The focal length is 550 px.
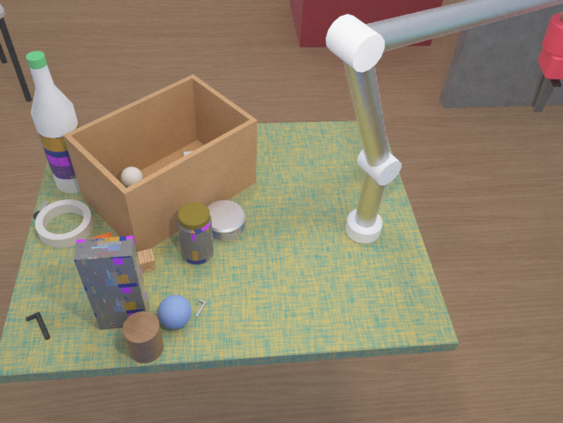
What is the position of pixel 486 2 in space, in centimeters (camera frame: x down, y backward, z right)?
(-31.9, -84.4, 31.4)

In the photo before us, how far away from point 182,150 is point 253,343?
508mm

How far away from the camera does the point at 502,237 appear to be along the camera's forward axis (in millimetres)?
2240

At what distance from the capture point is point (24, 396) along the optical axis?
5.598ft

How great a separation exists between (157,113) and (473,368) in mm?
1354

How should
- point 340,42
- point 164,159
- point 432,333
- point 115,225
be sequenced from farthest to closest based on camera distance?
point 164,159 → point 115,225 → point 432,333 → point 340,42

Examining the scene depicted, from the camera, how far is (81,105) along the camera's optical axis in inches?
105.16

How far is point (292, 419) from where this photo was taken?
170.1cm

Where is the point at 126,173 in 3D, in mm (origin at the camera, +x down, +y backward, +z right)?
(-74, -1083, -305)

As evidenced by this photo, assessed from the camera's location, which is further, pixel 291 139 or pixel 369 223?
pixel 291 139

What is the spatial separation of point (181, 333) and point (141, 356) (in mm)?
82

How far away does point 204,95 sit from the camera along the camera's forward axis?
3.772 ft

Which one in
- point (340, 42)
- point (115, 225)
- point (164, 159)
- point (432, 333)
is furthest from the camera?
point (164, 159)

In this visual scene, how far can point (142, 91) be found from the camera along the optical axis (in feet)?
9.088

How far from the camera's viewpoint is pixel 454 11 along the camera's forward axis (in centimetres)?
80.7

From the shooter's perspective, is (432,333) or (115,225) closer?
(432,333)

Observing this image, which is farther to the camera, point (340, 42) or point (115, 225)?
point (115, 225)

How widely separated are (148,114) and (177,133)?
10.5 centimetres

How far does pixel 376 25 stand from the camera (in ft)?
2.413

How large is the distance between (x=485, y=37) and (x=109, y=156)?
201.5 cm

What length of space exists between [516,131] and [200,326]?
7.392 ft

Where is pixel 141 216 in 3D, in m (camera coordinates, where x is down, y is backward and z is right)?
(0.008, -0.986, -0.249)

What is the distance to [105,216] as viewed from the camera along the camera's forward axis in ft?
3.541
